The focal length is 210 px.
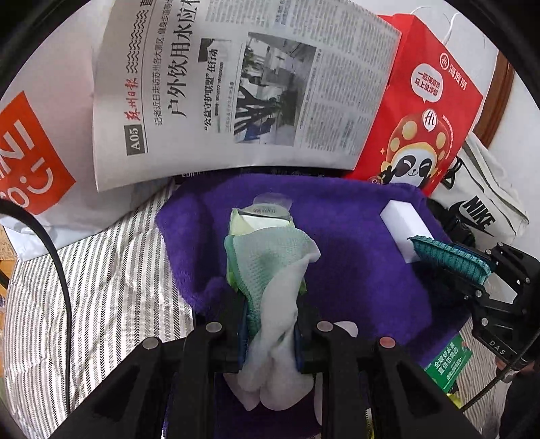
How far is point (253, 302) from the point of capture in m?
0.096

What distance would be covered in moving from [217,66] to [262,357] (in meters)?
0.193

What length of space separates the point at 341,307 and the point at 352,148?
172 mm

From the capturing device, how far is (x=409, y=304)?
0.563 ft

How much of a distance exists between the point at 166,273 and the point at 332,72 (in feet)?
0.758

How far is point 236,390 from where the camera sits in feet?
0.275

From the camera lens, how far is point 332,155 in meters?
0.209

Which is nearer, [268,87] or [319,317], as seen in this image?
[319,317]

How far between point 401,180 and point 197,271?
300 millimetres

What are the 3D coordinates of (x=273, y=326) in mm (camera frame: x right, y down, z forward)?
(3, 40, 85)

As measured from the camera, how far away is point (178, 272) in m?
0.120

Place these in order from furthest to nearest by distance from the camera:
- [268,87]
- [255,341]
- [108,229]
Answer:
1. [108,229]
2. [268,87]
3. [255,341]

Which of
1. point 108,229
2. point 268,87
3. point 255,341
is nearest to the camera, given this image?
point 255,341

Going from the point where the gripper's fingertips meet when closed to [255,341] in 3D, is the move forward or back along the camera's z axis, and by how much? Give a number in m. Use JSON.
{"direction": "back", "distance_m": 0.045}

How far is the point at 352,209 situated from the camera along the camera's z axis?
23.9 centimetres

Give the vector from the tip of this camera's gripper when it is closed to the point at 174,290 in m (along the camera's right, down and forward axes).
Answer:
(-0.072, 0.009, 0.017)

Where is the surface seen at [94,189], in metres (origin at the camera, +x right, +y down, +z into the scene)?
(-0.137, -0.035, 0.119)

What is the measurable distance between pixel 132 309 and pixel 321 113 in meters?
0.237

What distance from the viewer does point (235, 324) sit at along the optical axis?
0.081 metres

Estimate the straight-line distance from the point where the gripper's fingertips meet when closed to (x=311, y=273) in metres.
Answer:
0.059

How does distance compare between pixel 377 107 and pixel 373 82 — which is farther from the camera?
pixel 377 107

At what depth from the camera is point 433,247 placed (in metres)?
0.161

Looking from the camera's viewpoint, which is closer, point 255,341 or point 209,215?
point 255,341

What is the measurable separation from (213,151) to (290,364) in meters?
0.154

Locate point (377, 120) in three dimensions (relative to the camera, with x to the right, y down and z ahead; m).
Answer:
(0.128, -0.131, 0.188)

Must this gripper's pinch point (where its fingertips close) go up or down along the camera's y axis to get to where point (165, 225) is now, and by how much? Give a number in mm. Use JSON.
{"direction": "up", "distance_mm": 41}

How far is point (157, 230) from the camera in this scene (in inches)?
7.00
